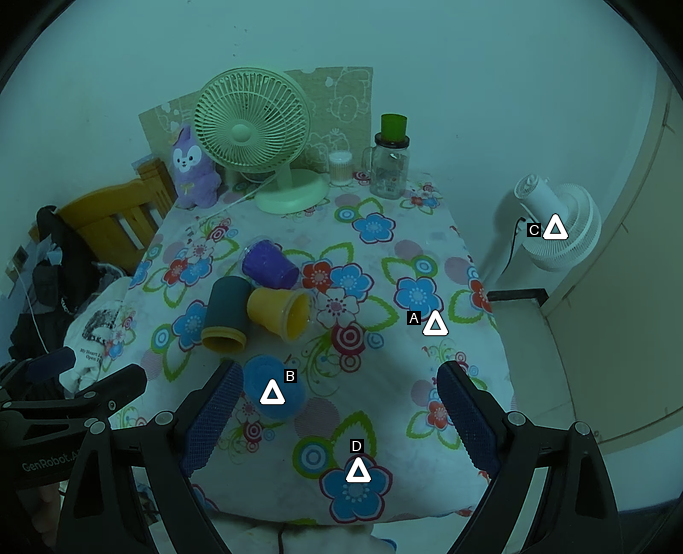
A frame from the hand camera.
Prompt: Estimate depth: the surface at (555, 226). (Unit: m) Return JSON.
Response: {"estimate_m": 0.526}

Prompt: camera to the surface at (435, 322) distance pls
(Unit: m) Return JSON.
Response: {"estimate_m": 0.378}

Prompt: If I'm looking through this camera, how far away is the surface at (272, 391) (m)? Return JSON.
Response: {"estimate_m": 0.252}

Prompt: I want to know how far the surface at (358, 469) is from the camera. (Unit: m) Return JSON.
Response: {"estimate_m": 0.265}

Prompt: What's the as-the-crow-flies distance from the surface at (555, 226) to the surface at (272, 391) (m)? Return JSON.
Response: {"estimate_m": 0.770}

